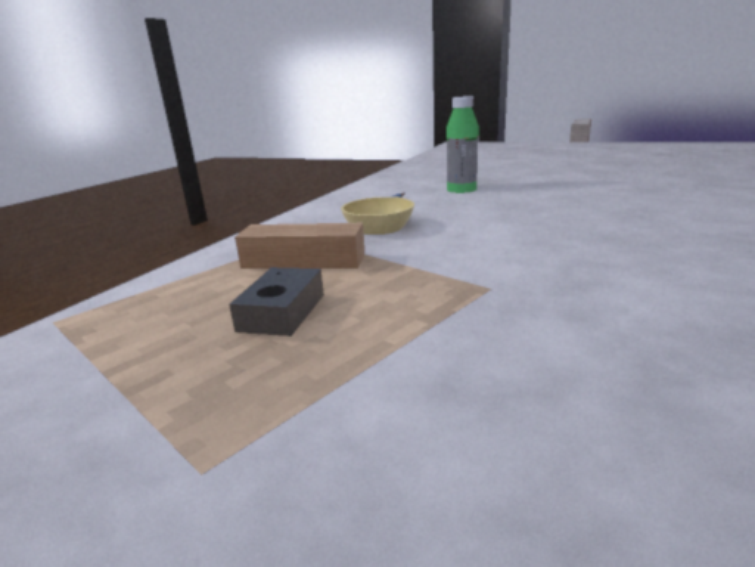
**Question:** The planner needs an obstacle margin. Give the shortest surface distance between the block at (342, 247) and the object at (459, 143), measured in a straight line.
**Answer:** ~291 mm

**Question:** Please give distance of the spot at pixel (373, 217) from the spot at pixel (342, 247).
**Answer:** ~95 mm

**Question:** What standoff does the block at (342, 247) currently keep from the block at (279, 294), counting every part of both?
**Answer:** ~57 mm

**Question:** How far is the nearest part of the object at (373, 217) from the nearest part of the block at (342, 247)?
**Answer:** ~50 mm

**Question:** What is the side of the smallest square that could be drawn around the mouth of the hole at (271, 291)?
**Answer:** ~24 mm

